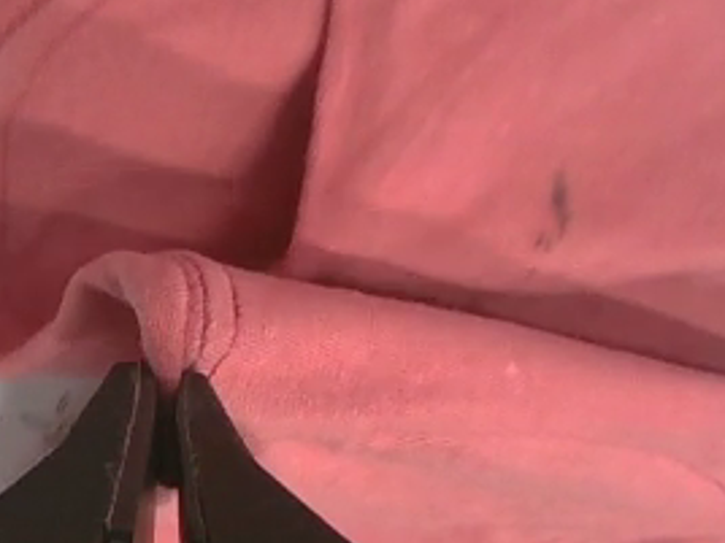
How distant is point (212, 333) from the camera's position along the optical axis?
15.0 centimetres

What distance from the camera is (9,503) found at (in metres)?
0.09

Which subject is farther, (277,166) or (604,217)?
(604,217)

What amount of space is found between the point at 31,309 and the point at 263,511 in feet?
0.34

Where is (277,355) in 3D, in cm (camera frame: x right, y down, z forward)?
(-1.3, 1.3, 16.2)

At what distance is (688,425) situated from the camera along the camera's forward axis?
259mm

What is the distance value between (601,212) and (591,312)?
1.03 inches

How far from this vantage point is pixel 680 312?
258 millimetres

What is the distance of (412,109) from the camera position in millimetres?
198

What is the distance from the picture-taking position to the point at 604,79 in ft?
0.71

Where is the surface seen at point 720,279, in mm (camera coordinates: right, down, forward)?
(79, 2, 257)

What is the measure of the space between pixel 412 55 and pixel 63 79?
62mm

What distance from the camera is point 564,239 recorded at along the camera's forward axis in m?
0.23

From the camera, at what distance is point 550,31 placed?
204 mm

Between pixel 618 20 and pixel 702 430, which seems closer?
pixel 618 20

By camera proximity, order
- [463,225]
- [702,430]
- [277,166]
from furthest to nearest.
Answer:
[702,430] > [463,225] > [277,166]

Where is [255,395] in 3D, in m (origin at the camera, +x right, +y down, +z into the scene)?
(-0.017, 0.019, 0.164)

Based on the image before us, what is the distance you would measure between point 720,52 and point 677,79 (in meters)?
0.01

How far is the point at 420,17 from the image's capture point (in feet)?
0.62

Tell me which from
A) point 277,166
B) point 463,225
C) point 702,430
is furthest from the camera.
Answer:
point 702,430

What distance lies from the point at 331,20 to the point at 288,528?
0.374 ft

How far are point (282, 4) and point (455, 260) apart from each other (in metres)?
0.07
